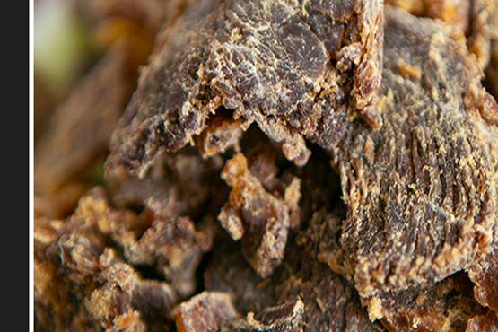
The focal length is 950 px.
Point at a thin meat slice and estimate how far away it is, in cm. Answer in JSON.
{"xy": [420, 162], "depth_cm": 13.9}
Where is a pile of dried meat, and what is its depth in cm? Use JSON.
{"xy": [365, 153], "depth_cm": 14.1}
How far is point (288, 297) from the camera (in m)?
0.14
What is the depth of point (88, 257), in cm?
14.7
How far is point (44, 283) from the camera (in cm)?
15.1
